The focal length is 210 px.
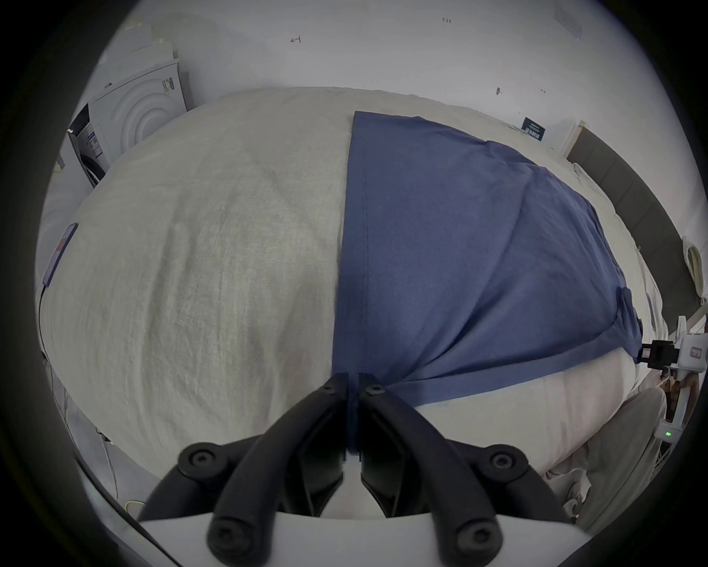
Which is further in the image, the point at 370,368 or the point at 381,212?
the point at 381,212

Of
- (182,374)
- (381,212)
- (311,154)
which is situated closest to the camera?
(182,374)

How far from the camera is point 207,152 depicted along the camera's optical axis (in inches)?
9.32

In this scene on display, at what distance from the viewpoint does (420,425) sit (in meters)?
0.06

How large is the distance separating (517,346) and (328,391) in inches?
6.12

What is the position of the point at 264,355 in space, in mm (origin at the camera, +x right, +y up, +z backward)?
(-57, -45, -119)

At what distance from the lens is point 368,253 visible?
0.516ft

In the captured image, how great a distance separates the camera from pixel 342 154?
23.4 centimetres

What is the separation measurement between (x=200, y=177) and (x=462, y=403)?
36.8 cm

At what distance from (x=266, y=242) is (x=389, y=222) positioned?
0.346 feet

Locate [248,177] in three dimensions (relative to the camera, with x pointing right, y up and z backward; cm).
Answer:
(-12.2, 12.3, -20.0)

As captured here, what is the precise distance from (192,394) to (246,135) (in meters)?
0.37

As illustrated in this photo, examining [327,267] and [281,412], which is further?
[327,267]

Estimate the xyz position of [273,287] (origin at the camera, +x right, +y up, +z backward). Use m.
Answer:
(-0.057, -0.002, -0.140)

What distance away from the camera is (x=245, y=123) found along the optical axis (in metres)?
0.30

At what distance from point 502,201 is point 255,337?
30.5 cm

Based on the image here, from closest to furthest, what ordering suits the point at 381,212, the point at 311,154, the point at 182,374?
the point at 182,374 → the point at 381,212 → the point at 311,154

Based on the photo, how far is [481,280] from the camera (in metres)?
0.15

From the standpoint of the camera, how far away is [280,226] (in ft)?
0.55

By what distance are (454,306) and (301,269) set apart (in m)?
0.12

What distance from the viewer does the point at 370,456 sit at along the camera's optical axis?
7.6 centimetres

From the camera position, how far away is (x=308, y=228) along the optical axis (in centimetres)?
16.7
